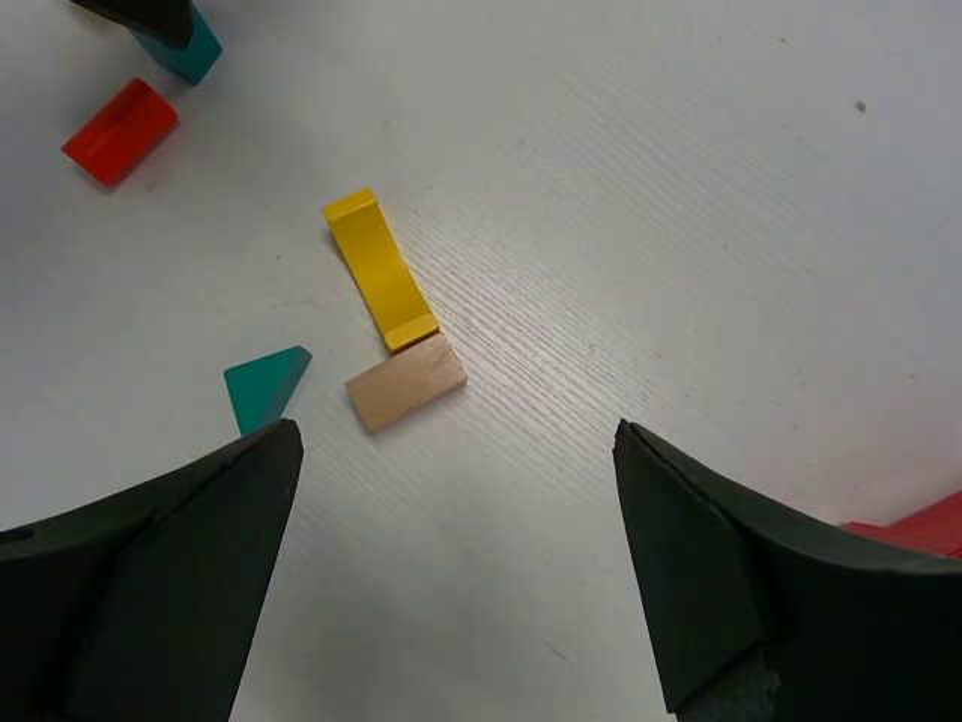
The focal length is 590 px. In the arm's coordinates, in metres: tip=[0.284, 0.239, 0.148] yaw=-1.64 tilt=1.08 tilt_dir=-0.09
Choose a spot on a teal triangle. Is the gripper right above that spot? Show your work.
Teal triangle: at (262, 384)
Spot straight below the gripper: (457, 457)
Gap right in the picture: about -0.086 m
Gap up in the picture: about 0.029 m
Picture right, in the arm's axes = (cos(yaw), sin(yaw)) = (cos(-1.64), sin(-1.64)) = (-0.069, -0.998)
Picture up, in the arm's axes = (-sin(yaw), cos(yaw)) = (0.998, -0.069)
Move = gap right * picture right + gap up * picture up = -0.086 * (-0.069, -0.998) + 0.029 * (0.998, -0.069) = (0.035, 0.084) m
New position = tip + move = (0.284, 0.239) + (0.035, 0.084) = (0.319, 0.323) m
Distance to move = sqrt(0.035^2 + 0.084^2) = 0.091 m
Lined up (within 0.02 m)? 0.091 >= 0.02, so no
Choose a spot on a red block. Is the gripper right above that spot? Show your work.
Red block: at (136, 121)
Spot straight below the gripper: (457, 457)
Gap right in the picture: about -0.157 m
Gap up in the picture: about 0.157 m
Picture right, in the arm's axes = (cos(yaw), sin(yaw)) = (cos(-1.64), sin(-1.64)) = (-0.069, -0.998)
Picture up, in the arm's axes = (-sin(yaw), cos(yaw)) = (0.998, -0.069)
Move = gap right * picture right + gap up * picture up = -0.157 * (-0.069, -0.998) + 0.157 * (0.998, -0.069) = (0.168, 0.146) m
New position = tip + move = (0.284, 0.239) + (0.168, 0.146) = (0.452, 0.385) m
Distance to move = sqrt(0.168^2 + 0.146^2) = 0.223 m
Lined up (within 0.02 m)? 0.223 >= 0.02, so no
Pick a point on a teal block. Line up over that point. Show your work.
Teal block: at (191, 60)
Spot straight below the gripper: (457, 457)
Gap right in the picture: about -0.137 m
Gap up in the picture: about 0.193 m
Picture right, in the arm's axes = (cos(yaw), sin(yaw)) = (cos(-1.64), sin(-1.64)) = (-0.069, -0.998)
Picture up, in the arm's axes = (-sin(yaw), cos(yaw)) = (0.998, -0.069)
Move = gap right * picture right + gap up * picture up = -0.137 * (-0.069, -0.998) + 0.193 * (0.998, -0.069) = (0.202, 0.123) m
New position = tip + move = (0.284, 0.239) + (0.202, 0.123) = (0.486, 0.362) m
Distance to move = sqrt(0.202^2 + 0.123^2) = 0.237 m
Lined up before moving (within 0.02 m)? 0.237 >= 0.02, so no
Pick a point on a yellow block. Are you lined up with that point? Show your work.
Yellow block: at (402, 315)
Spot straight below the gripper: (457, 457)
Gap right in the picture: about -0.026 m
Gap up in the picture: about 0.062 m
Picture right, in the arm's axes = (cos(yaw), sin(yaw)) = (cos(-1.64), sin(-1.64)) = (-0.069, -0.998)
Picture up, in the arm's axes = (-sin(yaw), cos(yaw)) = (0.998, -0.069)
Move = gap right * picture right + gap up * picture up = -0.026 * (-0.069, -0.998) + 0.062 * (0.998, -0.069) = (0.064, 0.022) m
New position = tip + move = (0.284, 0.239) + (0.064, 0.022) = (0.348, 0.261) m
Distance to move = sqrt(0.064^2 + 0.022^2) = 0.068 m
Lined up (within 0.02 m)? 0.068 >= 0.02, so no
